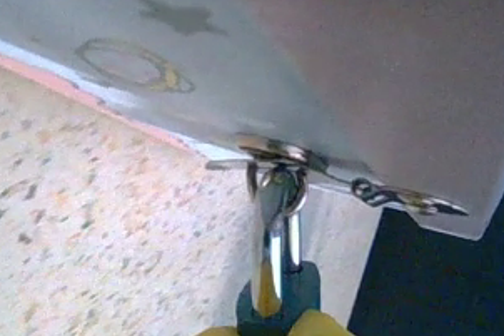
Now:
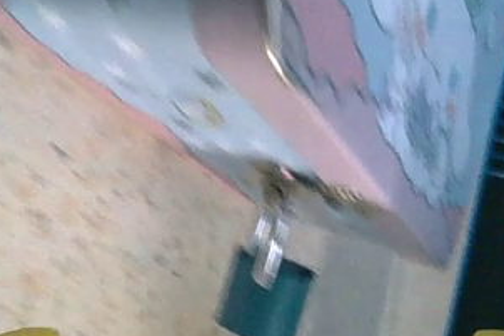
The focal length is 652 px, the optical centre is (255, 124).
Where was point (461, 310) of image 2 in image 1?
[378, 249]
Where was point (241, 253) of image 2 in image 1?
moved
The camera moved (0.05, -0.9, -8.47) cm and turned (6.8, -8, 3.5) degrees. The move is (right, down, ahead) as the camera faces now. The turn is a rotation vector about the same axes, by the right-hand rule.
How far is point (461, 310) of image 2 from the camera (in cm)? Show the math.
Match in image 1: (378, 249)
Lens distortion: small
With the camera's turn undone = (378, 249) rotated by (-6.8, 8, -3.5) degrees = (491, 327)
Parallax in x = 491 - 461 = 30 px
Pixels from centre = 491 - 255 = 236 px
Depth = (focal length * move right - pixels from centre * move ahead) / parallax = (652 * 0.05 - 236 * (-8.47)) / 30 = (32.6 - (-1998.92)) / 30 = 2031.52 / 30 = 67.7 cm
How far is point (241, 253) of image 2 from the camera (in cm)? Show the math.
Match in image 1: it moved, so can't triangulate
Depth by eye ≈ 19.5 cm
